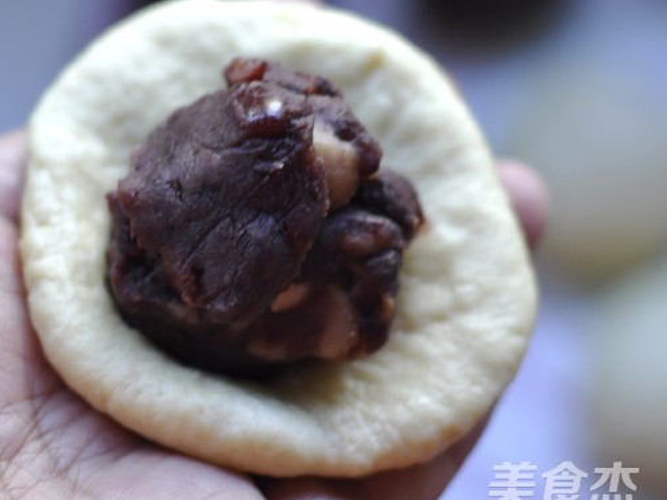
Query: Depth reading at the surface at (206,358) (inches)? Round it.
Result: 8
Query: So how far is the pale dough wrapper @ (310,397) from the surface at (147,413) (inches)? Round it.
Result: 1
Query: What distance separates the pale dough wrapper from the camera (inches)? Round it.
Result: 8
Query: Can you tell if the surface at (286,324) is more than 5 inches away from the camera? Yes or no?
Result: Yes.
